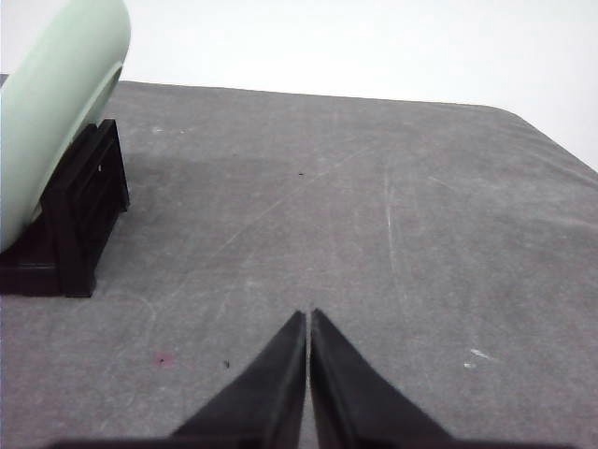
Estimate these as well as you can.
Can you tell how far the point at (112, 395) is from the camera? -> Approx. 0.221 meters.
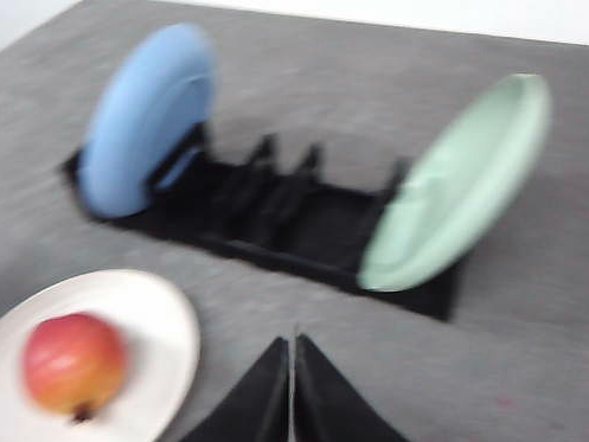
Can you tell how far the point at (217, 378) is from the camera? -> Approx. 0.439 meters.
